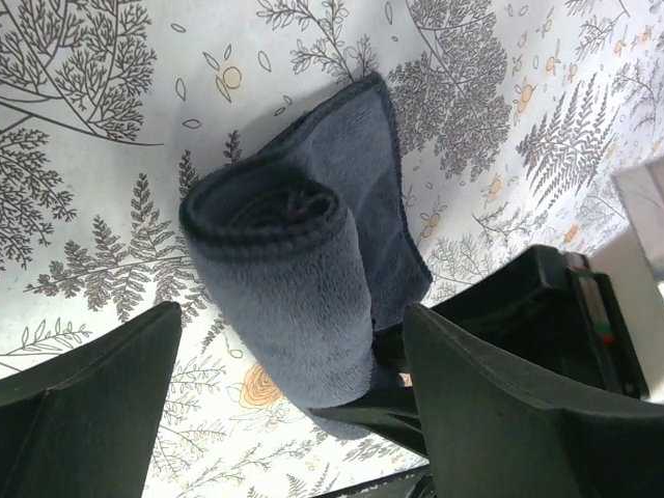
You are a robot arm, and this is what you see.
The camera depth at the point at <269, 24> is 6.1 inches.
The camera depth at the point at <421, 451> is 8.4 inches.
The camera depth at the point at <283, 282> is 6.0 inches.
The camera depth at the point at <376, 285> is 9.8 inches.
The camera depth at the point at <400, 289> is 10.4 inches.
